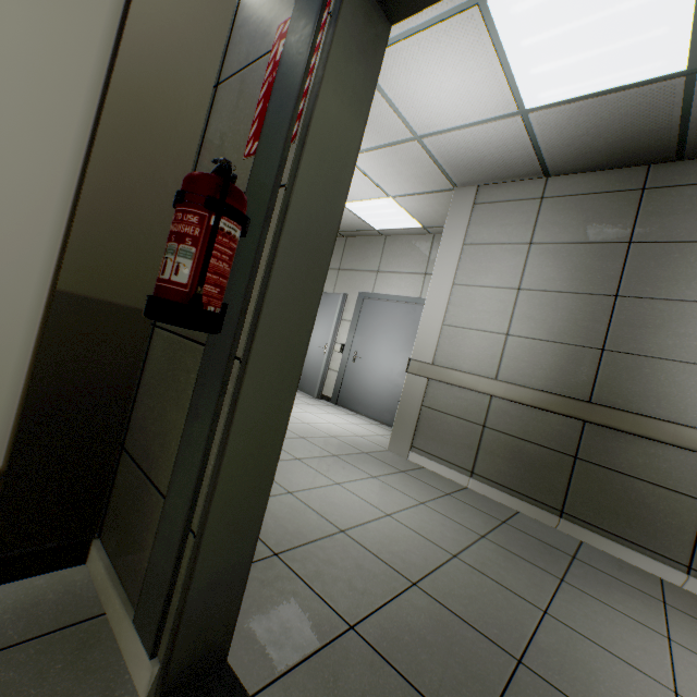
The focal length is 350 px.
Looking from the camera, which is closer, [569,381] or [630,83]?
[630,83]

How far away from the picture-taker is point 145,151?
4.11 ft

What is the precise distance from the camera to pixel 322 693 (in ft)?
3.55

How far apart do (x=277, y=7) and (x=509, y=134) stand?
2.70 m

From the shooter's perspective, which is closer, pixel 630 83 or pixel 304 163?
pixel 304 163

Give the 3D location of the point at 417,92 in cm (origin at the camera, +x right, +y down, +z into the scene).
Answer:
(58, -215, 292)

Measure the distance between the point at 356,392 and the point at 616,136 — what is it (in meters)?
4.73

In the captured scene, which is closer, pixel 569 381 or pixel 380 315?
pixel 569 381

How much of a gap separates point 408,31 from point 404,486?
3.51 meters

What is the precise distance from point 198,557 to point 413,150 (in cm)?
402

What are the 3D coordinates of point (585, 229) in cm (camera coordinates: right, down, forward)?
(225, -113, 331)

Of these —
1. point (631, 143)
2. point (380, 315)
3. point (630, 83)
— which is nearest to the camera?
point (630, 83)

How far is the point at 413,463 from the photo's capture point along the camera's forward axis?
3936 mm

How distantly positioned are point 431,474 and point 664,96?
3.58 m

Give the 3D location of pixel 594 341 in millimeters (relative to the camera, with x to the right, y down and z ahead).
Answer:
(2195, -63, 3115)

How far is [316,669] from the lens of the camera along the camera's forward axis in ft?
3.79

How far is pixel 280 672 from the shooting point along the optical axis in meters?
1.11

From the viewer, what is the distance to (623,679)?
4.82 feet

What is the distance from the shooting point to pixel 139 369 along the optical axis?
4.54ft

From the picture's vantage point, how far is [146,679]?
37.0 inches

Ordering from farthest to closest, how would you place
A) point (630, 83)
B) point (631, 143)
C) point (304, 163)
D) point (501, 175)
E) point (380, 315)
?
point (380, 315), point (501, 175), point (631, 143), point (630, 83), point (304, 163)

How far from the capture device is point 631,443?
2840 mm

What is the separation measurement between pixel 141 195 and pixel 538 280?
3475 millimetres
